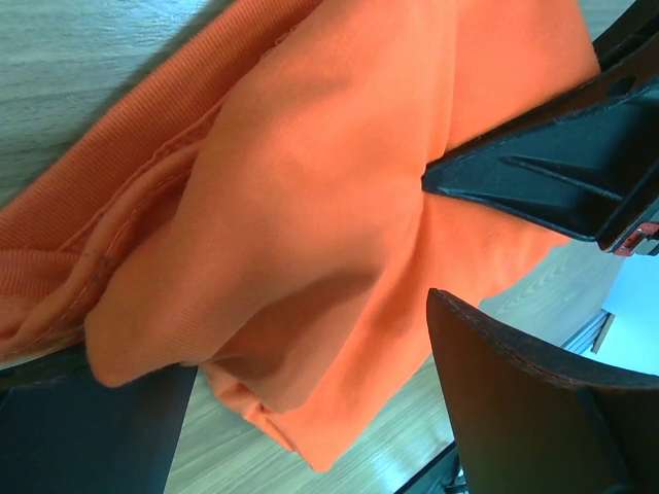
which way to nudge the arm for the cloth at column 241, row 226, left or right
left
